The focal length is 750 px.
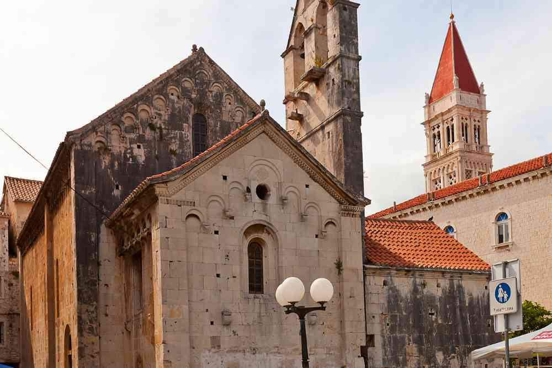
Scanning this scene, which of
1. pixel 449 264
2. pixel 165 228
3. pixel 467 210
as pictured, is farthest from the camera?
pixel 467 210

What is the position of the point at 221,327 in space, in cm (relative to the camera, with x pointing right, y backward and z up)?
(-139, -1911, -366)

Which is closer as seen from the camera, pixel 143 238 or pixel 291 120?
pixel 143 238

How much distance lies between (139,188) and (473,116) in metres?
60.2

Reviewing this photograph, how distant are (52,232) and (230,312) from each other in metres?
10.6

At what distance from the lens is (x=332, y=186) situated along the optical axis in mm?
21266

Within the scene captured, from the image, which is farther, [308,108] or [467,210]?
[467,210]

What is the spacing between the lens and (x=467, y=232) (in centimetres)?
4228

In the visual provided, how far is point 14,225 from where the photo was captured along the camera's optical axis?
41281mm

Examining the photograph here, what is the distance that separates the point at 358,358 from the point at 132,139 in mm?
9453

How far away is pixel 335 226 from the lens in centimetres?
2127

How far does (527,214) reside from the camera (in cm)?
3838

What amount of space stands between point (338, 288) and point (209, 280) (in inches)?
154

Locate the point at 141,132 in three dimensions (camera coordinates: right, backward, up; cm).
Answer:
(-417, -2327, 159)

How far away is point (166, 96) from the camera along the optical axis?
23656 millimetres

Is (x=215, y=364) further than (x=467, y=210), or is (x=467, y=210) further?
(x=467, y=210)

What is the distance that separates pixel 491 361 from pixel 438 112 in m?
55.6

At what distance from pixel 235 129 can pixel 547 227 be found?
20.1m

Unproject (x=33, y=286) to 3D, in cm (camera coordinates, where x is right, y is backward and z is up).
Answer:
(-1077, -3334, -457)

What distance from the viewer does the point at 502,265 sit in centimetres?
1176

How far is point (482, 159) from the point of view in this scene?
75125 millimetres

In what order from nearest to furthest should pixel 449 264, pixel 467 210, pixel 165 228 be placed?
pixel 165 228
pixel 449 264
pixel 467 210

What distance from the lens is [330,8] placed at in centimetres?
2428
